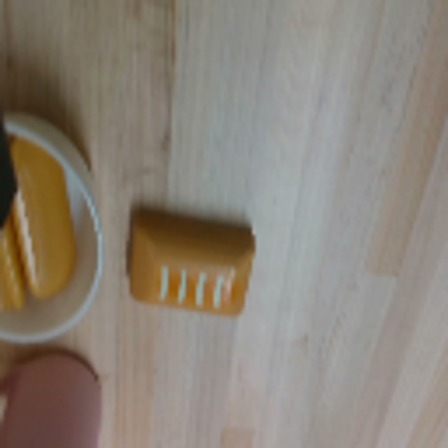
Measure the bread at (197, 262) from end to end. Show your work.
True size ≈ 8.9 cm
Edge pixels: (132, 252), (249, 271)
Size in the image = √((249 − 132)² + (271 − 252)²) = 119 px
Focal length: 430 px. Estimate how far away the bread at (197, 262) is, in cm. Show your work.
Depth = focal length × true size / size in the image = 430 × 8.9 / 119 = 32.2 cm
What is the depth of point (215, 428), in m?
0.425
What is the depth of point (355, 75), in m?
0.298
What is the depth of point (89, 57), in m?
0.282
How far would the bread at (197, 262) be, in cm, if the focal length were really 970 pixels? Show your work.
Depth = focal length × true size / size in the image = 970 × 8.9 / 119 = 72.5 cm
